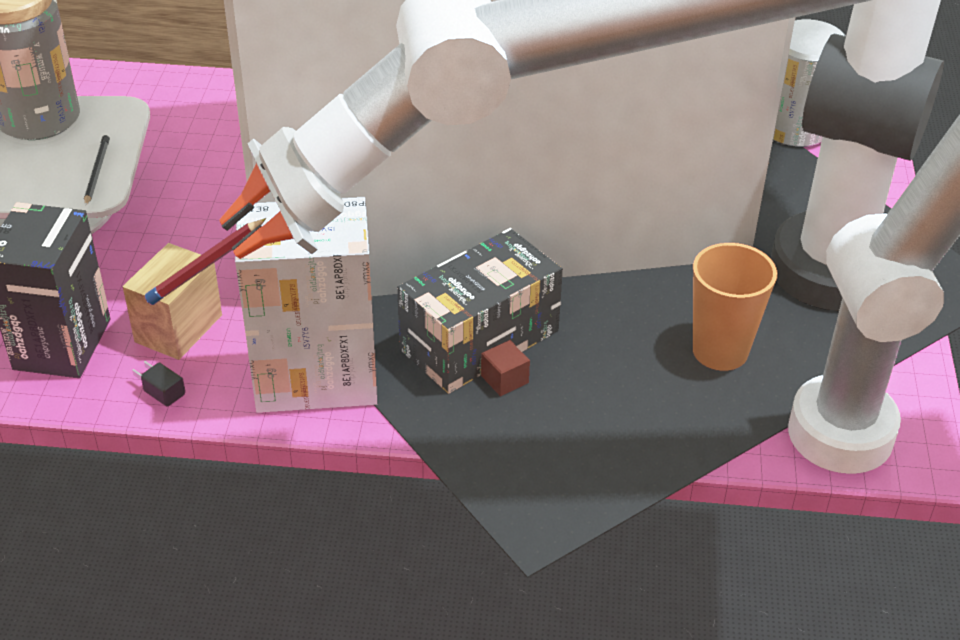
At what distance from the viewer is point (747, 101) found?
3.930ft

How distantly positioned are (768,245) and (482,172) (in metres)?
0.306

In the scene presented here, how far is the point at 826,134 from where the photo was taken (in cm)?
118.0

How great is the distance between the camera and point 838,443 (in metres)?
1.109

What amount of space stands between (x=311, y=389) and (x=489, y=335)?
15.4cm

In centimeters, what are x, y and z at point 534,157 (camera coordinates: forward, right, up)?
(120.1, 4.6, 13.8)

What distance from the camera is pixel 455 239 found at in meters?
1.249

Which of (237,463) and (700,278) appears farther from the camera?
(237,463)

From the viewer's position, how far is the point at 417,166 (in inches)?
46.76

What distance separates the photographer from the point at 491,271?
119.2 cm

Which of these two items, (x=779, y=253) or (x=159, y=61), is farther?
(x=159, y=61)

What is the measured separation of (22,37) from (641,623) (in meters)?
1.274

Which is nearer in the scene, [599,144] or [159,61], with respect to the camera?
[599,144]

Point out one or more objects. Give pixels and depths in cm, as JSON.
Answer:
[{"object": "box", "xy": [310, 316], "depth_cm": 110.4}]

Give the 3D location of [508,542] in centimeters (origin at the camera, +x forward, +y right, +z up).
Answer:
(107.7, 2.2, -16.9)

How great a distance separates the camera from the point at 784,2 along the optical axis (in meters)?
0.859

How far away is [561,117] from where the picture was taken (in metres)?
1.178

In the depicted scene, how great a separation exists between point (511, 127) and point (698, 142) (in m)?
0.168
